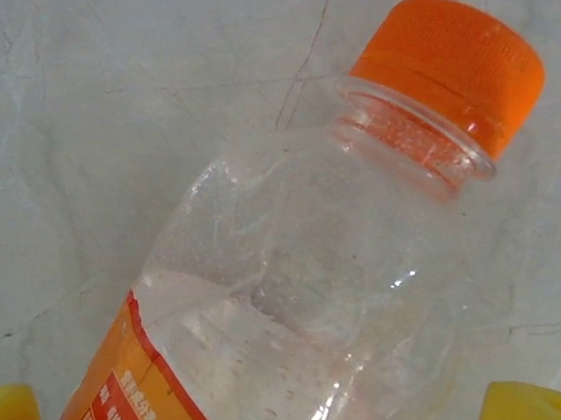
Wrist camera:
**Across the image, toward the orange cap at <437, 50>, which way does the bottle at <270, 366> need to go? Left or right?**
right

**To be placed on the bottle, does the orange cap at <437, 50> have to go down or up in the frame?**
down

